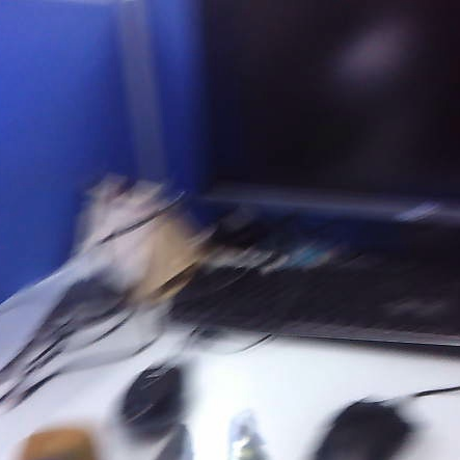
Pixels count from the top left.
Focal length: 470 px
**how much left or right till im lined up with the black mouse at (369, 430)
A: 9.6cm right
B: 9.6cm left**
A: 9.6cm right

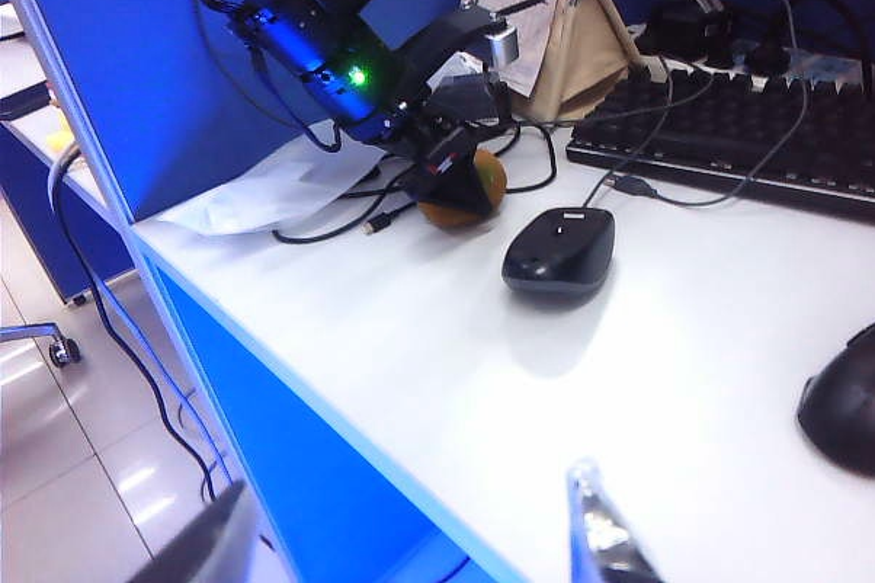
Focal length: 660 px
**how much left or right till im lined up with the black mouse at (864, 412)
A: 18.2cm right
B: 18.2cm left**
A: 18.2cm right

